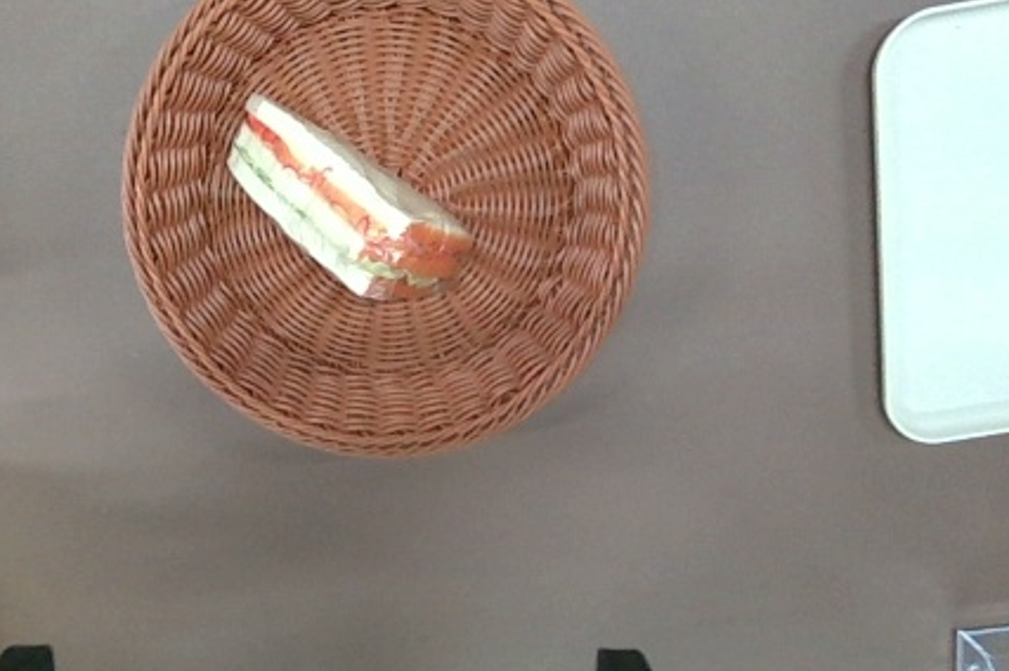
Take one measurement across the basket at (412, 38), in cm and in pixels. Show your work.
Actual size ≈ 28.9 cm
Edges: (124, 190), (646, 190)
Size in the image = 646 − 124 = 522 px
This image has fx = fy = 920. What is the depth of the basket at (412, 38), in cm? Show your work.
Depth = focal length × actual size ÷ size in the image = 920 × 28.9 ÷ 522 = 50.9 cm
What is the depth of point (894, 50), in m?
0.525
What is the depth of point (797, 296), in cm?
57.1
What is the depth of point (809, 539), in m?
0.614
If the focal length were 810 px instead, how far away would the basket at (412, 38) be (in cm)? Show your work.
Depth = focal length × actual size ÷ size in the image = 810 × 28.9 ÷ 522 = 44.8 cm
